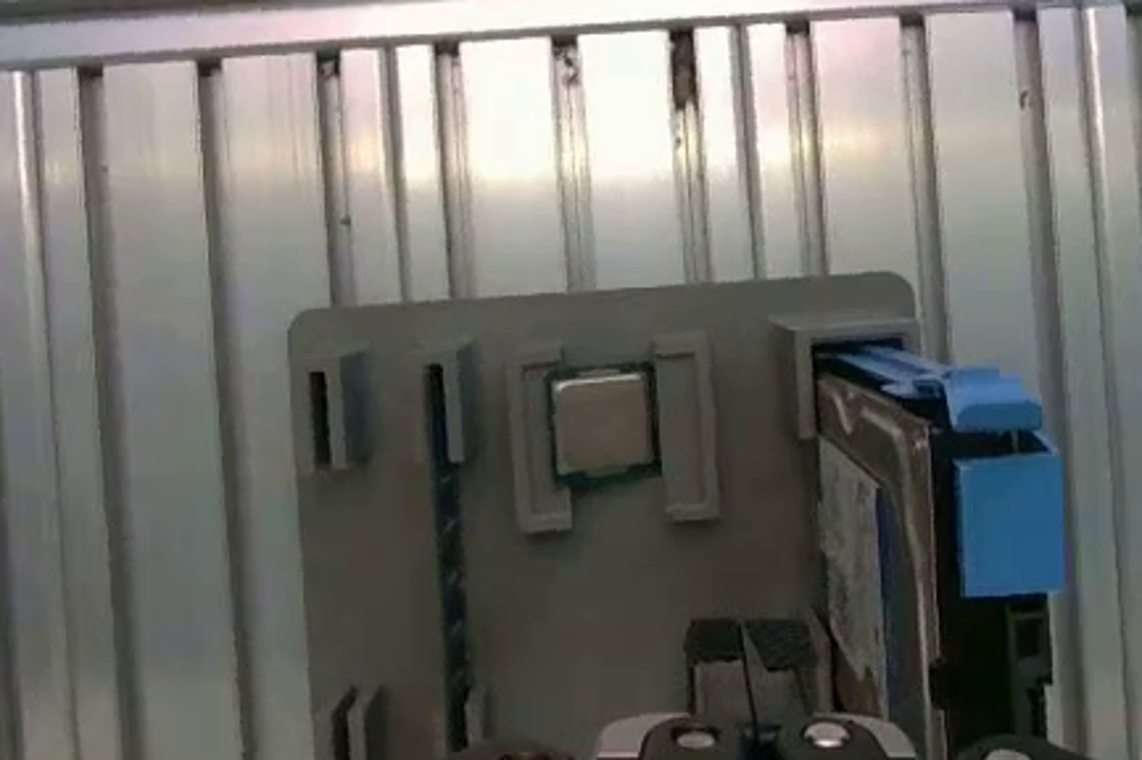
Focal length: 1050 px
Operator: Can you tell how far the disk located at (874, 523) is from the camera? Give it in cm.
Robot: 24.7 centimeters.
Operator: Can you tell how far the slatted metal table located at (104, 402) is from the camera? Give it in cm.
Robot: 34.9 centimeters.
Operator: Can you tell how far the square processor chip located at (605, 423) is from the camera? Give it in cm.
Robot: 33.6 centimeters.
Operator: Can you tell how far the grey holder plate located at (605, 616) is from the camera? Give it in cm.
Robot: 34.4 centimeters.
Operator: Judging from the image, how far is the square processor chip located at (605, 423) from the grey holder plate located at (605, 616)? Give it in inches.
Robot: 2.6 inches.
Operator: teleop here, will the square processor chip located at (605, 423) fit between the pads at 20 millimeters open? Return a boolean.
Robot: False
